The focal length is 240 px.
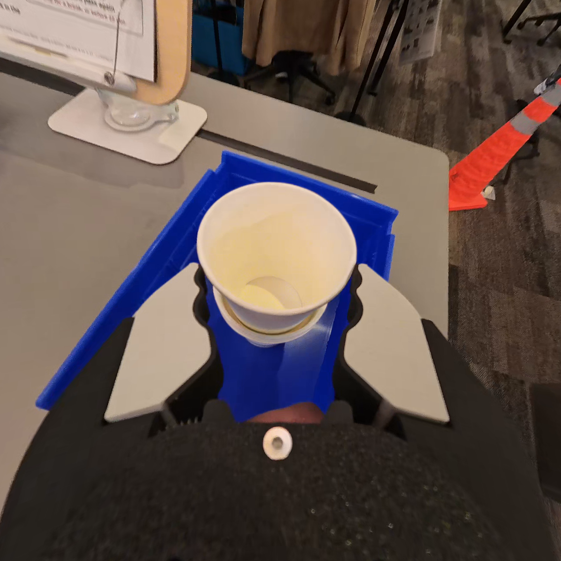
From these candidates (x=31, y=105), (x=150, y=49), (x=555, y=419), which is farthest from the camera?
(x=555, y=419)

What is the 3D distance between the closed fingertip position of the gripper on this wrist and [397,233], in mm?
313

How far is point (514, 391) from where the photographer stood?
3.366 feet

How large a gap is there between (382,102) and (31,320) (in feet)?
7.815

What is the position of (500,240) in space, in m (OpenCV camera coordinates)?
(1.295, -0.236, 1.383)

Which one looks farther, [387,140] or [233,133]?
[387,140]

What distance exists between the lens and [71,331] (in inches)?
10.56

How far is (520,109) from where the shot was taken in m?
2.017

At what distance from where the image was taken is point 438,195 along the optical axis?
42.9cm

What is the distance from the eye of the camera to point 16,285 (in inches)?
11.14

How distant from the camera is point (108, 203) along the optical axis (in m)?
0.345

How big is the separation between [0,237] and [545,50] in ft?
15.574

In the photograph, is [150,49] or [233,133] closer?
[150,49]

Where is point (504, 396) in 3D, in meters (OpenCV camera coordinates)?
(0.962, 0.500, 1.011)

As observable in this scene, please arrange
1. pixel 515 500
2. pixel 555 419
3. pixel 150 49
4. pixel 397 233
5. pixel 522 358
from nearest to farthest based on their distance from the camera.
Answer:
pixel 515 500
pixel 150 49
pixel 397 233
pixel 555 419
pixel 522 358

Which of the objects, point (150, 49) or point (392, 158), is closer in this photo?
point (150, 49)

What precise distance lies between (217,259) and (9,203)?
1.301 ft

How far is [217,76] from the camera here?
1688 millimetres

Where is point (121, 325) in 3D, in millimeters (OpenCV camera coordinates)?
(-56, 16, 82)

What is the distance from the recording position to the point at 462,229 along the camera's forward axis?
1387 millimetres

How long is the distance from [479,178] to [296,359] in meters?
1.636

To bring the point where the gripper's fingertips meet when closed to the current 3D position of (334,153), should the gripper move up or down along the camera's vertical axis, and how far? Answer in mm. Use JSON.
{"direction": "up", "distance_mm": 232}

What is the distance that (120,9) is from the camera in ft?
0.777

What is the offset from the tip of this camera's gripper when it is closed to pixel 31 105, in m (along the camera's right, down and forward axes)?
(-0.435, -0.297, 0.268)

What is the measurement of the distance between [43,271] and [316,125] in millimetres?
511

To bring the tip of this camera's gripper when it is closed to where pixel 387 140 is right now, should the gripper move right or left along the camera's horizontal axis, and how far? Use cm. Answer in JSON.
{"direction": "right", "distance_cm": 21.9}

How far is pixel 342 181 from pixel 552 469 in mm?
1337
